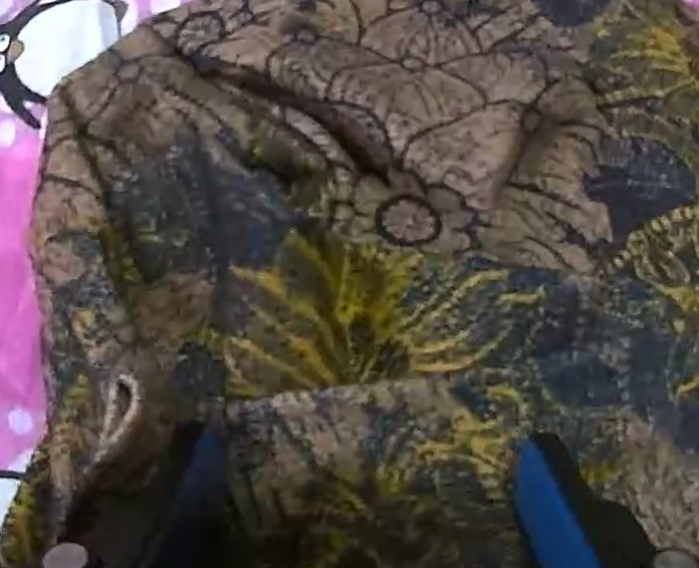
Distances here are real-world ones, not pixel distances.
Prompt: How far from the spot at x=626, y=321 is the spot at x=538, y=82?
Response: 67 millimeters

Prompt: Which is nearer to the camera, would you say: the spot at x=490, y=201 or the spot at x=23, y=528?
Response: the spot at x=23, y=528

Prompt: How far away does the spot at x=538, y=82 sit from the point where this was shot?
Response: 153 millimeters

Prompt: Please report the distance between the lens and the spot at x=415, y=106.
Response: 143 millimeters

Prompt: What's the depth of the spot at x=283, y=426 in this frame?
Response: 105 millimeters

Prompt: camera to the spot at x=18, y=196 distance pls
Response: 144 millimeters

